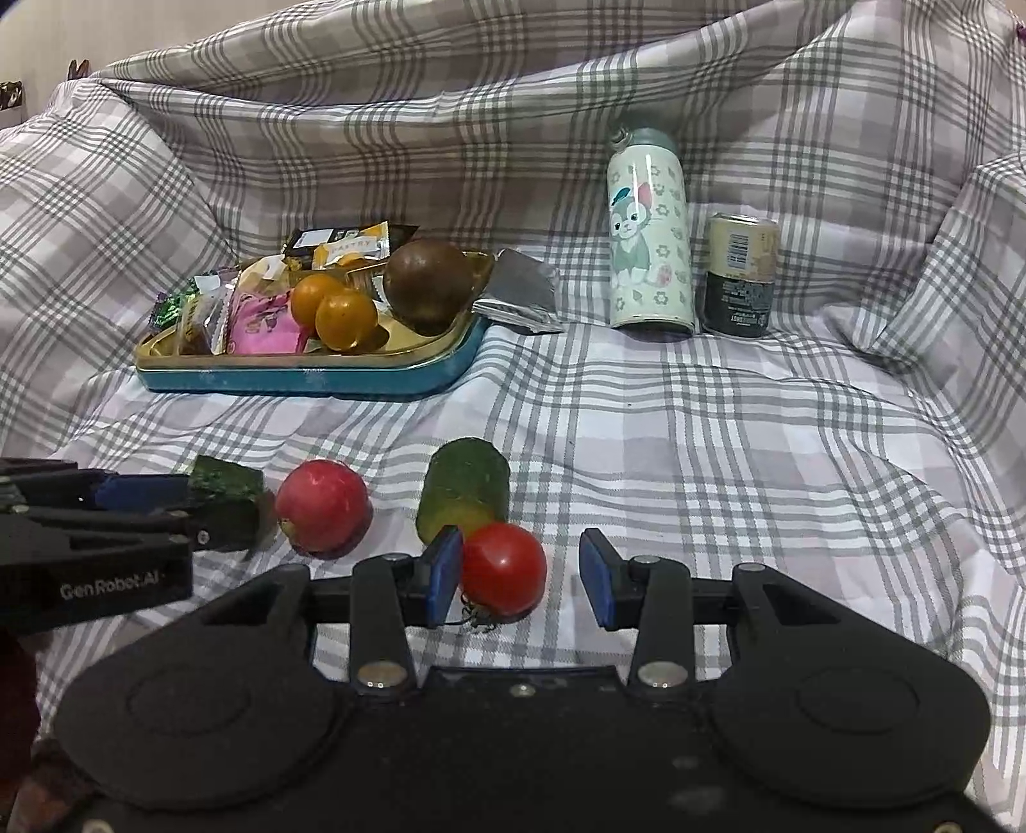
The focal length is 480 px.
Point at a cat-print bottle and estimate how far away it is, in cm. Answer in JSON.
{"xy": [649, 247], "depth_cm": 32.2}
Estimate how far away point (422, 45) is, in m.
0.32
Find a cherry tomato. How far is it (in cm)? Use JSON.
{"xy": [504, 559], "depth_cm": 16.4}
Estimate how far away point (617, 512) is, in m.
0.21
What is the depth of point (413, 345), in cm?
27.7
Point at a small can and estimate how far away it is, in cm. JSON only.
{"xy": [742, 244], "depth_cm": 31.3}
